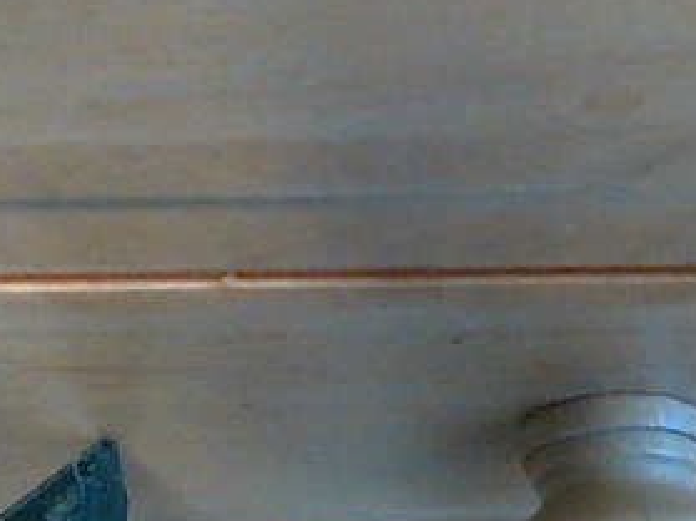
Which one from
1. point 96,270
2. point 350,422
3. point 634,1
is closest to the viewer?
point 634,1

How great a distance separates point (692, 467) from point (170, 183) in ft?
0.179

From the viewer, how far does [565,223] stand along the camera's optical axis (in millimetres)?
65

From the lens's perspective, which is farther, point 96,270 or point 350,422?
point 350,422

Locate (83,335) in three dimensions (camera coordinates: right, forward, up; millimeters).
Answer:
(-21, 82, -6)

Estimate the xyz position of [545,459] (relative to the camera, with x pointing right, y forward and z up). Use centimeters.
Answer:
(1.8, 9.1, -1.8)

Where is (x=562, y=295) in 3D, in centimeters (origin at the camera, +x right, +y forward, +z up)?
(1.6, 7.3, -0.3)

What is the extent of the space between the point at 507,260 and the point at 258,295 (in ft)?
0.062

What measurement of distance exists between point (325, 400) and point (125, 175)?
3.5 cm

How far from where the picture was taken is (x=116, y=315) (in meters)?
0.079

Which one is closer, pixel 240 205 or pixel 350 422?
pixel 240 205

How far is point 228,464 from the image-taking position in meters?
0.106

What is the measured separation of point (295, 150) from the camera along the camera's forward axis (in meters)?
0.061

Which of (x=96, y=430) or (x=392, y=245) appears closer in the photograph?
(x=392, y=245)

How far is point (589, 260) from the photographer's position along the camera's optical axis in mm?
69

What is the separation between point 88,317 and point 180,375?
0.011 m

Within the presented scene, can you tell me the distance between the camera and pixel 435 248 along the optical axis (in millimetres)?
68

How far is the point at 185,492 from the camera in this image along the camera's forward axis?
0.373ft

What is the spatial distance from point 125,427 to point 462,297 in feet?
0.135

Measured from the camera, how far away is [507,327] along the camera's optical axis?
0.077 meters

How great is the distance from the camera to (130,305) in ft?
0.254

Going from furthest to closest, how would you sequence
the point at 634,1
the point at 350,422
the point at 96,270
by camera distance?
the point at 350,422, the point at 96,270, the point at 634,1
